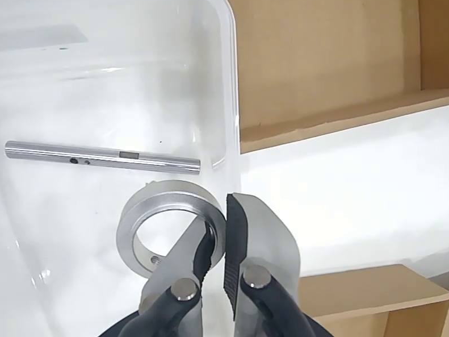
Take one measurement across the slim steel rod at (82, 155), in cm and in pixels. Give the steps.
True size ~ 16.1 cm
Endpoints: (4, 148), (200, 166)
Size in pixels = sqrt((200 - 4)**2 + (166 - 148)**2) = 197 px
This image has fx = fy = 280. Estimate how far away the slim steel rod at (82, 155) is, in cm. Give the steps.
Depth = focal length * true size / size in pixels = 280 * 16.1 / 197 = 22.9 cm
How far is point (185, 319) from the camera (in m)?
0.083
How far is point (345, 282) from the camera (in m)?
0.290
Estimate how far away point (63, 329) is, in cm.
27.8
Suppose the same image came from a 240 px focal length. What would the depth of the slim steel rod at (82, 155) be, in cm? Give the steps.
Depth = focal length * true size / size in pixels = 240 * 16.1 / 197 = 19.6 cm
